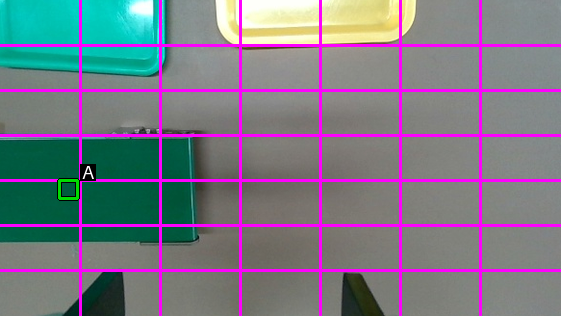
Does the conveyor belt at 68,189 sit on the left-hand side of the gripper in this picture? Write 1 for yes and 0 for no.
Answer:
1
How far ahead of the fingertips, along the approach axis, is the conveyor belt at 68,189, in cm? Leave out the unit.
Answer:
34.1
